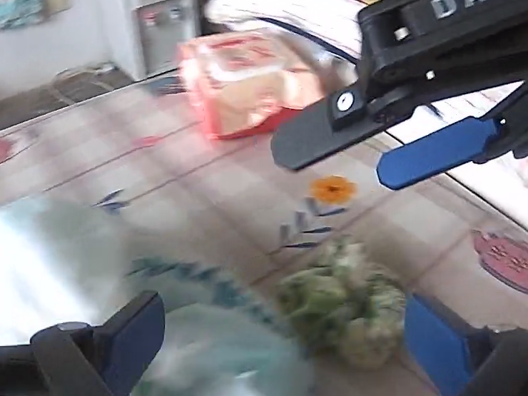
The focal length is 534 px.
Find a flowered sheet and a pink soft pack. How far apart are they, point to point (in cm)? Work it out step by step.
Flowered sheet: at (223, 190), depth ~ 43.9 cm
Pink soft pack: at (252, 82), depth ~ 47.5 cm
Offset in the image plane ~ 9.8 cm
Depth offset = 47.5 - 43.9 = 3.6 cm
Straight-line distance = sqrt(offset in the image plane**2 + depth offset**2) = sqrt(9.8**2 + 3.6**2) = 10.4 cm
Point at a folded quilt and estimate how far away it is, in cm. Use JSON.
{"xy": [302, 4], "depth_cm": 57.5}
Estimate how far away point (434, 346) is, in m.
0.11
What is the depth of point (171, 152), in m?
0.49
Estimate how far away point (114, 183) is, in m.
0.45
